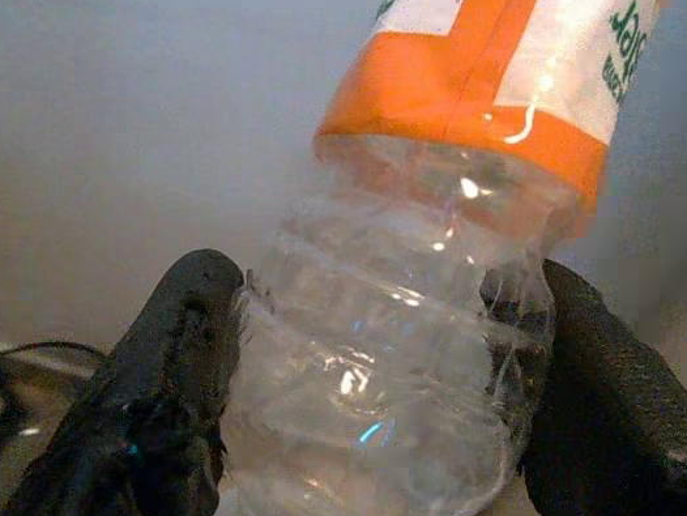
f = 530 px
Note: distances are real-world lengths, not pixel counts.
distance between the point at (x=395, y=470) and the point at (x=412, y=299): 0.9 inches.
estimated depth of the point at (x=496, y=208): 2.8 inches.
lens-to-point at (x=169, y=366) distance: 2.6 inches.
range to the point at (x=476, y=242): 2.8 inches.
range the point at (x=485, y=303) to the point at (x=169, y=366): 1.6 inches.
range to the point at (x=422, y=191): 2.8 inches.
